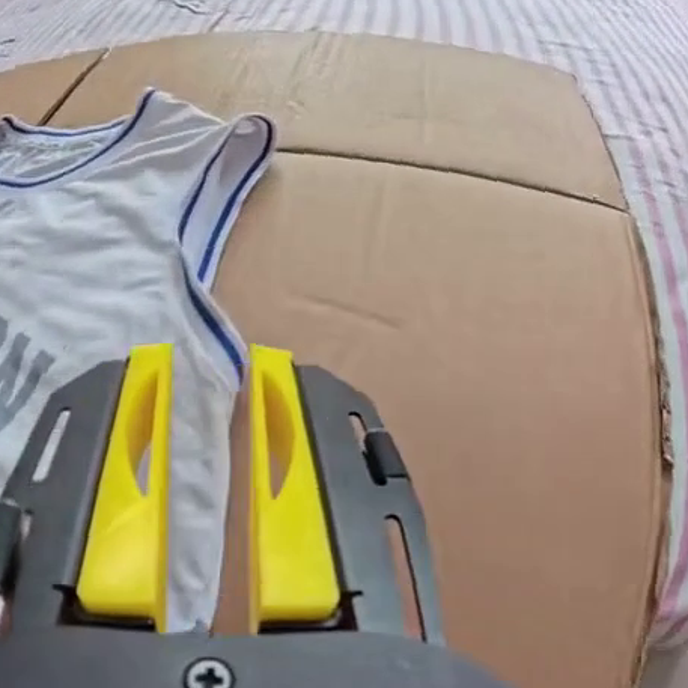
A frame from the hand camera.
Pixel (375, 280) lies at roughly 285 mm from the camera.
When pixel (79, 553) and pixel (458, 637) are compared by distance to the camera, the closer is pixel (79, 553).
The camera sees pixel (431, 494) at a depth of 223 mm.
